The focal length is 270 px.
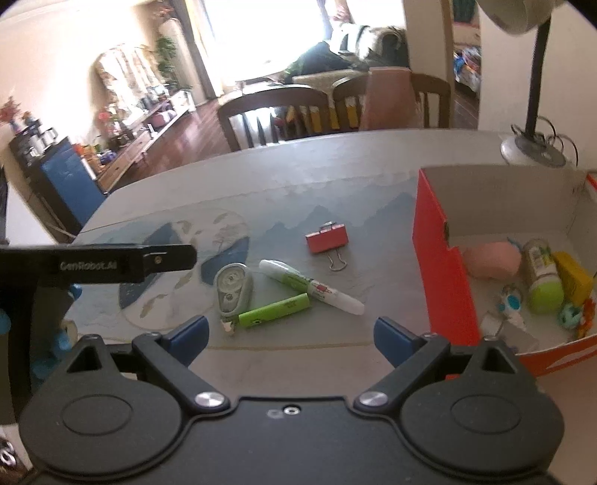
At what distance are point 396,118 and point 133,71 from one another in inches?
137.77

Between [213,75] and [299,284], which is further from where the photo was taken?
[213,75]

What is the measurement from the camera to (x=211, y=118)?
3.391 meters

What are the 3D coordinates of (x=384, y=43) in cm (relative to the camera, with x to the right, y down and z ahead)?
(61.9, -140.4, 138.4)

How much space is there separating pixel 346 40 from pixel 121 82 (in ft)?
8.933

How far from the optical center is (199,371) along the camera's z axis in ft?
0.918

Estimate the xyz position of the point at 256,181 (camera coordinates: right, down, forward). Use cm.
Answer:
(-6.4, -13.5, 50.5)

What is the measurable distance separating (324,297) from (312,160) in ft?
1.022

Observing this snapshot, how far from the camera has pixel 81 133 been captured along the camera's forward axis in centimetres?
210.2

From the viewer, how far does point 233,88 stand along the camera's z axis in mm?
4040

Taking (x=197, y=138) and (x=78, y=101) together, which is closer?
(x=78, y=101)

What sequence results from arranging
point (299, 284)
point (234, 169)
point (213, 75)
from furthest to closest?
point (213, 75) > point (234, 169) > point (299, 284)

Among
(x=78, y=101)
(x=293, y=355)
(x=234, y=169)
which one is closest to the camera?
(x=293, y=355)

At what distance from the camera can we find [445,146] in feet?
1.527

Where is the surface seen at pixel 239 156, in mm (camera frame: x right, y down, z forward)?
(-116, -220, 597)

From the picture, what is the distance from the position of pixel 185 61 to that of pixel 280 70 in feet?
6.293

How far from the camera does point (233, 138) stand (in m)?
1.031

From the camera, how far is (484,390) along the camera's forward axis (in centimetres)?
5.1

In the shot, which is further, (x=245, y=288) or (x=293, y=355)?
(x=245, y=288)

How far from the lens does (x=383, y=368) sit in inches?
9.49

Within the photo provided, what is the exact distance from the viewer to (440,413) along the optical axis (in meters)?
0.047

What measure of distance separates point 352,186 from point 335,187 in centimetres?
2.7

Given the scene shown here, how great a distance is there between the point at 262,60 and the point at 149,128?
194.5 cm
